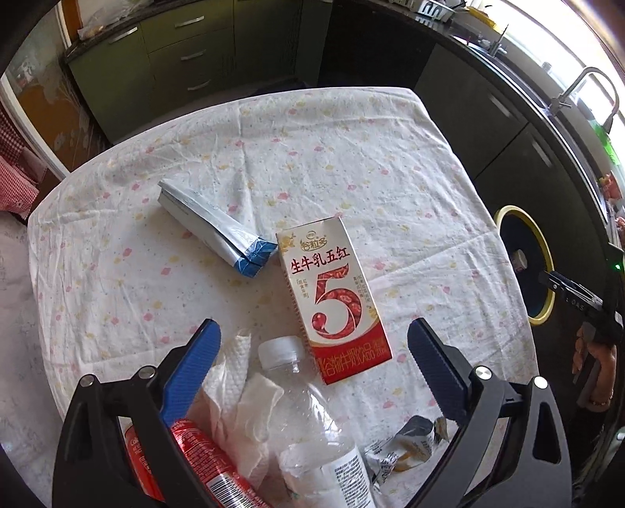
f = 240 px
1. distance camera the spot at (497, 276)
226 millimeters
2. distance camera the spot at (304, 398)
132 millimeters
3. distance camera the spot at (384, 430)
162 millimeters
